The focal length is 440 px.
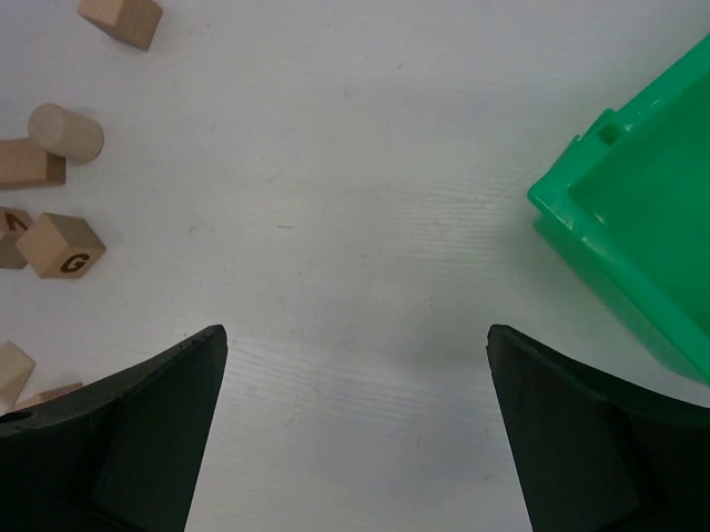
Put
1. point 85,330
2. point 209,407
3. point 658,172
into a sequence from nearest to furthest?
point 209,407
point 658,172
point 85,330

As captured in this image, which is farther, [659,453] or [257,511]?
[257,511]

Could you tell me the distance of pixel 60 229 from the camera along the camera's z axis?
26.7 cm

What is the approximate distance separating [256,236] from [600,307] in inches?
7.70

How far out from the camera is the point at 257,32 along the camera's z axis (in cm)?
27.2

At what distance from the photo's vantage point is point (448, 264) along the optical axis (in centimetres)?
24.0

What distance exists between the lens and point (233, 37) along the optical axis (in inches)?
10.87

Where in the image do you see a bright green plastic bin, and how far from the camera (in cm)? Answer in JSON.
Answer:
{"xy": [632, 211], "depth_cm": 22.0}

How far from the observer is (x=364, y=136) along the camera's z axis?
0.254m

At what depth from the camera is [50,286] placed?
300mm

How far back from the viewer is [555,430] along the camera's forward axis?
9.8 cm

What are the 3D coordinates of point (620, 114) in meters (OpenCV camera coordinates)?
(0.092, -0.057, 0.155)

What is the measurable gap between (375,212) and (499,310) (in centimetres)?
8.8

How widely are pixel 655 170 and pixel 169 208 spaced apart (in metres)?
0.280

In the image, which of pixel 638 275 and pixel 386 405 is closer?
pixel 638 275

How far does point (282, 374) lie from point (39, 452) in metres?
0.200

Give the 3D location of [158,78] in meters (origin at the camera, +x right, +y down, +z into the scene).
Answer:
(-0.137, -0.130, 0.287)

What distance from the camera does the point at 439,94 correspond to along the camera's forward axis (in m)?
0.245
